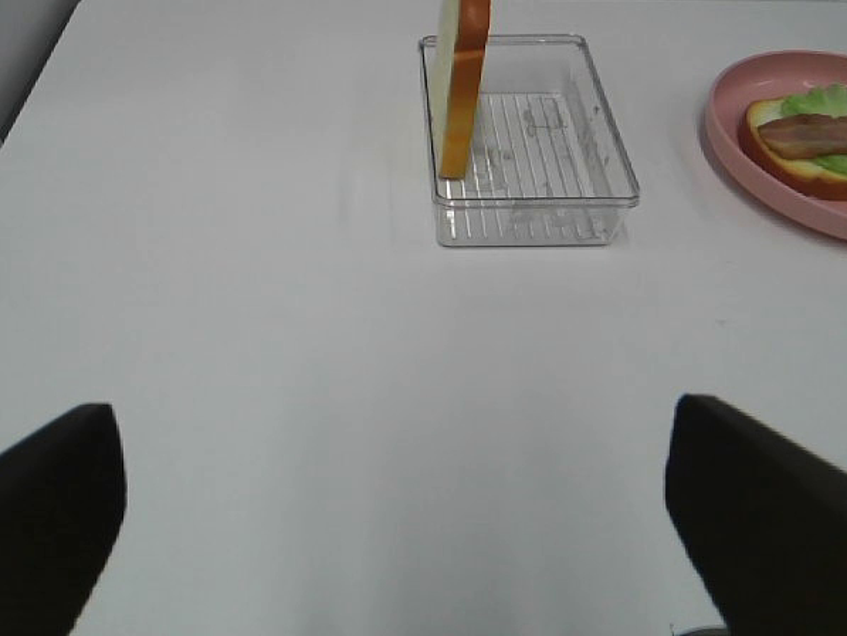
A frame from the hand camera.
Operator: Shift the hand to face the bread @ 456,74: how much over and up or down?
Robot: Right: 46 millimeters / up: 26 millimeters
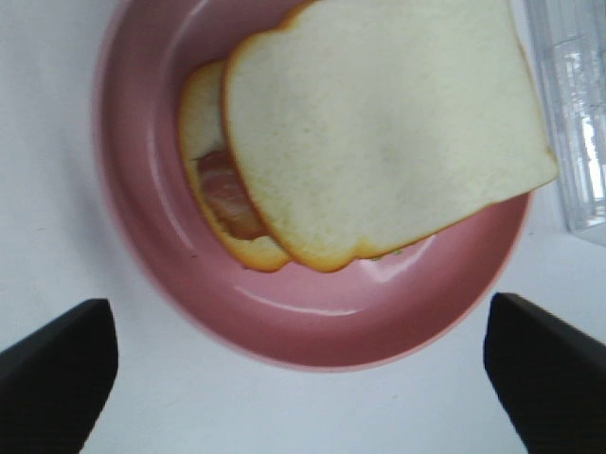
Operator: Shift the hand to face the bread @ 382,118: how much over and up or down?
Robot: Right: 34 millimeters / up: 39 millimeters
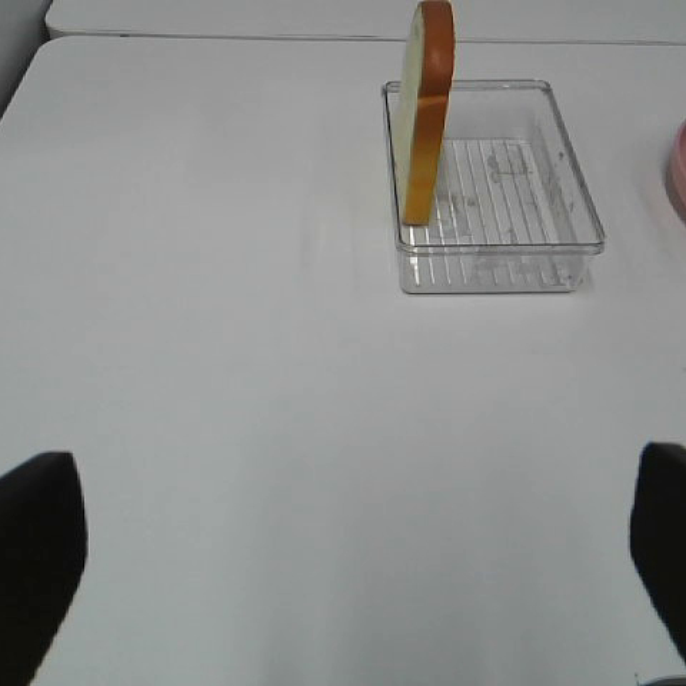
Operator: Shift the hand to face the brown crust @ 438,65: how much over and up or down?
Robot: Right: 55 millimeters / up: 60 millimeters
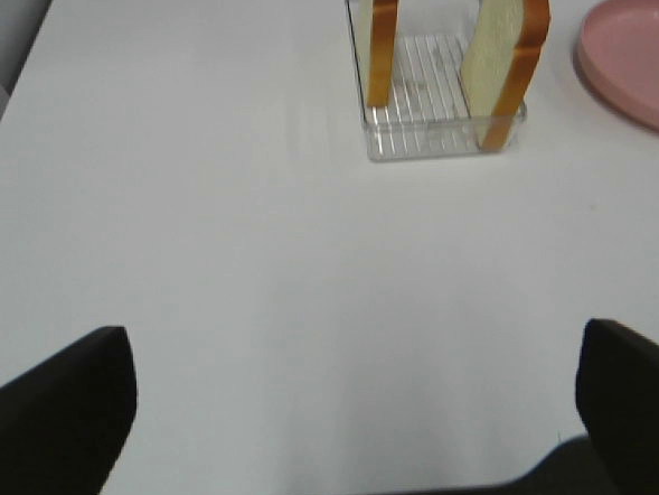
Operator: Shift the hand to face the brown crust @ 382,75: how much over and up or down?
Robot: Right: 29 millimeters / up: 16 millimeters
